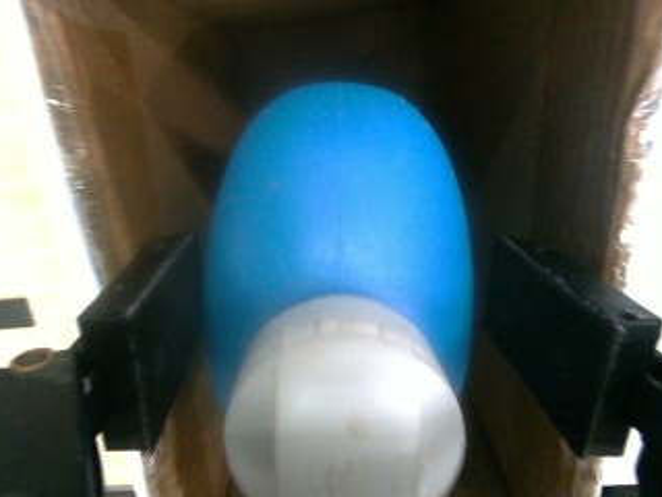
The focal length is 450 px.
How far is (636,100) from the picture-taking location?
0.077 meters

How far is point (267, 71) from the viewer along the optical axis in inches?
8.93

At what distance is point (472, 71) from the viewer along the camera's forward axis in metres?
0.158

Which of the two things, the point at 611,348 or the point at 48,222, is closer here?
the point at 611,348

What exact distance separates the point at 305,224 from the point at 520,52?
0.083 meters

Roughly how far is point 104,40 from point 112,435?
74 millimetres

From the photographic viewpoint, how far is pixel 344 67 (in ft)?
0.747

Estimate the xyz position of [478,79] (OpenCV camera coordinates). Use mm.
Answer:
(48, -56, 151)

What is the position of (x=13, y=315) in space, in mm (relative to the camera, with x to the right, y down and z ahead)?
(-218, 46, 292)

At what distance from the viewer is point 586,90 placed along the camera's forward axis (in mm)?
90

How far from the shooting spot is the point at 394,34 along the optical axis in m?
0.222

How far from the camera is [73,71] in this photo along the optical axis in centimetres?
7.4

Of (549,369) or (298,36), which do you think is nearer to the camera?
(549,369)

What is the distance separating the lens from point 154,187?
0.326 feet

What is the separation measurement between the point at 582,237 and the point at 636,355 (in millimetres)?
22

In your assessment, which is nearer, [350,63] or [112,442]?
[112,442]

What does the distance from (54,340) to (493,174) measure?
30.3 centimetres

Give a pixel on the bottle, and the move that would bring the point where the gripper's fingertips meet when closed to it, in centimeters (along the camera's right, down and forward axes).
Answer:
(338, 249), offset (-0.1, -0.7, -3.9)
